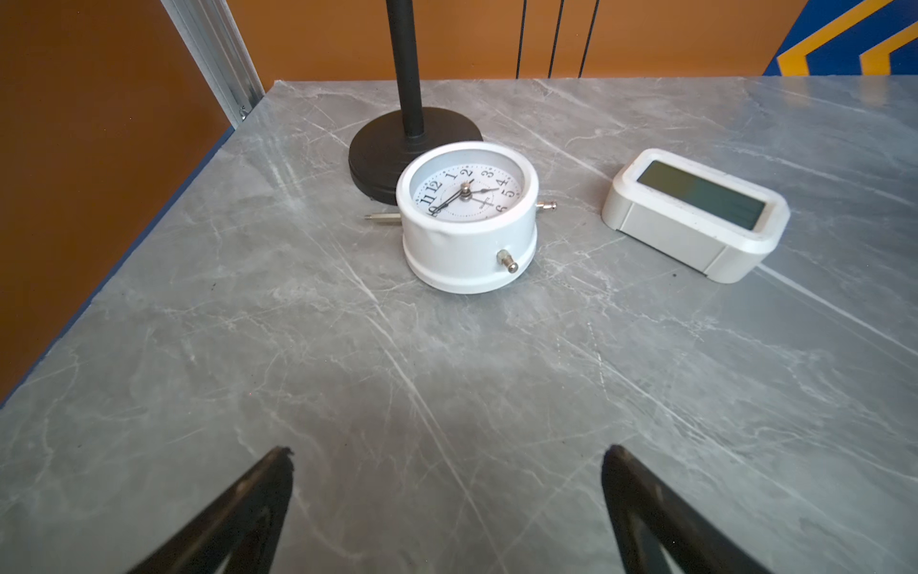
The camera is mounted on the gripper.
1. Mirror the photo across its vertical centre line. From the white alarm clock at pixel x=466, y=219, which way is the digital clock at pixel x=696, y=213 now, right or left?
Left.
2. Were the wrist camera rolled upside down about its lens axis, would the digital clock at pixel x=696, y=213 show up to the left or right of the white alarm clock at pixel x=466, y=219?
Left.
